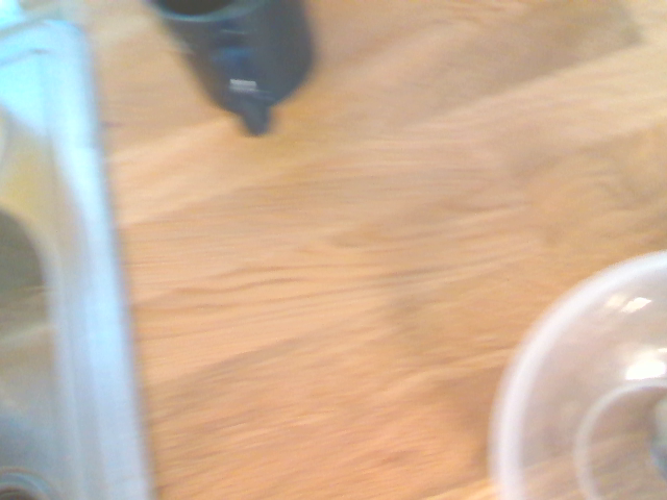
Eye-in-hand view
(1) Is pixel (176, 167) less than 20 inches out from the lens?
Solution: yes
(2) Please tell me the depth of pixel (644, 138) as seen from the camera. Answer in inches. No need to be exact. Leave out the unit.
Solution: 14
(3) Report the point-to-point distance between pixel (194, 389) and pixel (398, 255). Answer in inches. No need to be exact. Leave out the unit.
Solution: 5
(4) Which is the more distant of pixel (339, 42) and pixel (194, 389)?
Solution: pixel (339, 42)
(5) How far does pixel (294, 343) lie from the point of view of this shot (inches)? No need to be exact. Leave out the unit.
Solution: 13
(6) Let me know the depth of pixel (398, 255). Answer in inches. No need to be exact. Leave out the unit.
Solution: 13
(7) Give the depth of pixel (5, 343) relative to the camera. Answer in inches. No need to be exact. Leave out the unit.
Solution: 14
